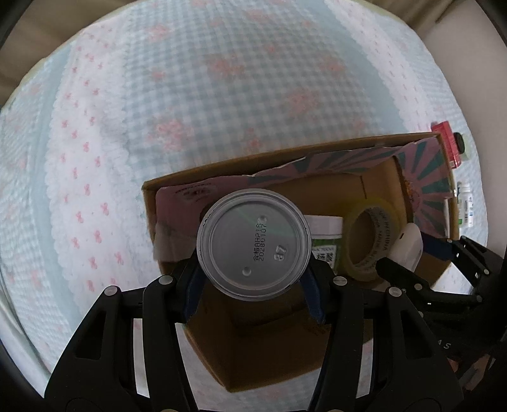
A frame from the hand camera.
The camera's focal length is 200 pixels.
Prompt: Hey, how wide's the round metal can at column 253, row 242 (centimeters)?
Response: 5.2

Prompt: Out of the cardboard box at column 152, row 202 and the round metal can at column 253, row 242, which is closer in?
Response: round metal can

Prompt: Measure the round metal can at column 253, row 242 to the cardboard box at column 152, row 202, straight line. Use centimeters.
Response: 6.6

